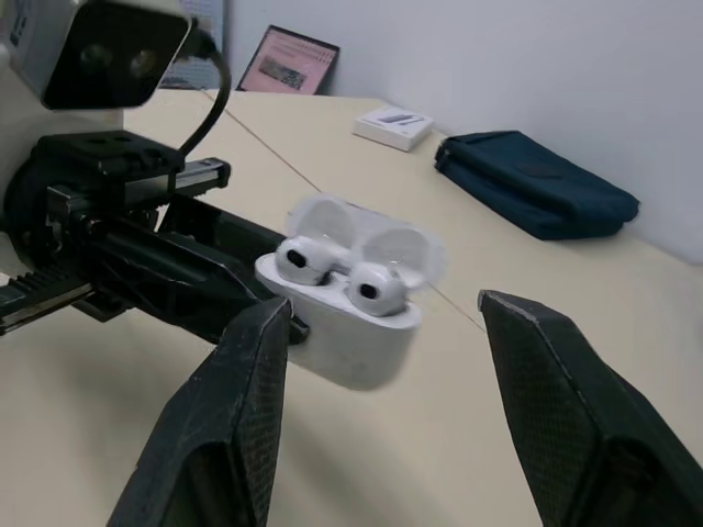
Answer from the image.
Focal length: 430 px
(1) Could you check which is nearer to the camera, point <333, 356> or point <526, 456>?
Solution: point <526, 456>
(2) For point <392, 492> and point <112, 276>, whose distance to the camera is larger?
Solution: point <392, 492>
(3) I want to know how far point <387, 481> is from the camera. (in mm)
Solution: 210
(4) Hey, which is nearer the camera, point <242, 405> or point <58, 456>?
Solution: point <242, 405>
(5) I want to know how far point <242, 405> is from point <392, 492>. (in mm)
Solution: 173
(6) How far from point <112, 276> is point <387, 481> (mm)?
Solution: 160
